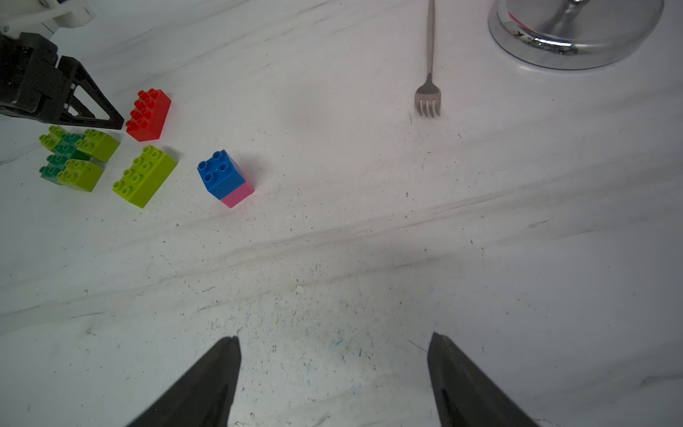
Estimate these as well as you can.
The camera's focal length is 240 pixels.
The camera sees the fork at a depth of 26.5 cm.
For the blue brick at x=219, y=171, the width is 3.5 cm.
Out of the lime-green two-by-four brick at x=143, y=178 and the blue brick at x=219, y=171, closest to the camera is the blue brick.
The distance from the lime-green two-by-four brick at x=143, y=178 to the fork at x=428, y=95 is 33.1 cm.
